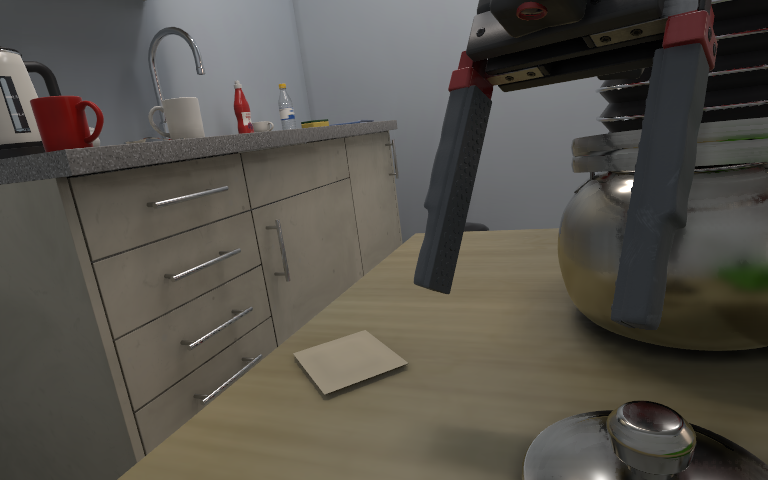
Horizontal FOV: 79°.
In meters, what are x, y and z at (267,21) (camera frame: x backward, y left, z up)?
(-2.245, 0.557, 1.044)

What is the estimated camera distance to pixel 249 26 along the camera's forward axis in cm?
211.8

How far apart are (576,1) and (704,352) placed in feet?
0.606

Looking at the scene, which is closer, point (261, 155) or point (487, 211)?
point (261, 155)

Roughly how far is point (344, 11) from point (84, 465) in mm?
2188

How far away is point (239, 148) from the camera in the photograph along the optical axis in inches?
42.71

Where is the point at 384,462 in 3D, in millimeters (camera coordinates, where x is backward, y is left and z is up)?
(-190, 0, -90)

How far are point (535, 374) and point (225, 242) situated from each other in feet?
3.157

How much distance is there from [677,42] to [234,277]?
1.069 metres

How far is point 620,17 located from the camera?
174 mm

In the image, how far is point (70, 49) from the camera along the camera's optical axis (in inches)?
53.41

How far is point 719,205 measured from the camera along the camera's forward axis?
0.216 metres

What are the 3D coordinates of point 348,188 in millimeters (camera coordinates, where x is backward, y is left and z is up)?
(-1691, 128, 185)

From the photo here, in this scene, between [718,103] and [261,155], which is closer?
[718,103]

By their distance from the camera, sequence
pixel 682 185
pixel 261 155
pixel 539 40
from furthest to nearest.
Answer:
pixel 261 155, pixel 539 40, pixel 682 185

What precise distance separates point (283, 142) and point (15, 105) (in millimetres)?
562

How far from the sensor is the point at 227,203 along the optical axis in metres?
1.100

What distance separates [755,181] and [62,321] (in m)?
0.972

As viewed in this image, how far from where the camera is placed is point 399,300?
0.365m

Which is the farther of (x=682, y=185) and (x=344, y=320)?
(x=344, y=320)

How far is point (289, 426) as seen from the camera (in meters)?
0.222

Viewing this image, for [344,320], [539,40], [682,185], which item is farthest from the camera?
[344,320]

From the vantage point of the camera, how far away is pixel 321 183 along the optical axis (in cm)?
151.2
